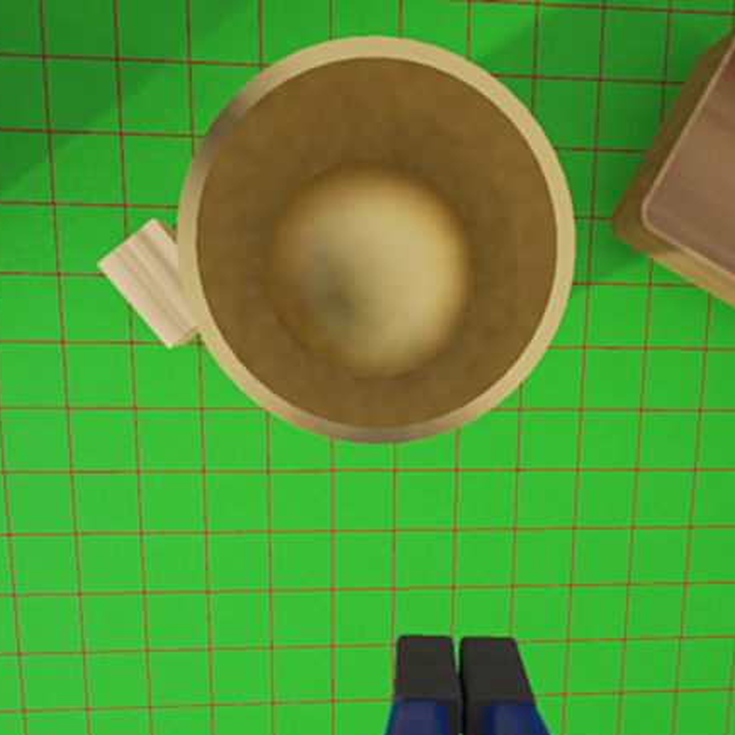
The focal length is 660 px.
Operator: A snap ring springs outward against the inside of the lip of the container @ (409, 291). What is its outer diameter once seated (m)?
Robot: around 0.081 m
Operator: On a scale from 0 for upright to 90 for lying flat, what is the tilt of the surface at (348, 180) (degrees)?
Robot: around 90°
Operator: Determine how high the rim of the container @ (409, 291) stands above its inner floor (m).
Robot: around 0.098 m
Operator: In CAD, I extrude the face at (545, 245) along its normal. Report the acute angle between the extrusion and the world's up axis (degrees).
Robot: around 90°
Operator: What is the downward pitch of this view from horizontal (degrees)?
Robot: around 84°
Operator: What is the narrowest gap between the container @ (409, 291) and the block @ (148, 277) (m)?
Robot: around 0.009 m
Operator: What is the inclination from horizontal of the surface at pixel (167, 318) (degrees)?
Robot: around 0°
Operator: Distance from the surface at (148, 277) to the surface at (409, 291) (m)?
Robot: around 0.092 m
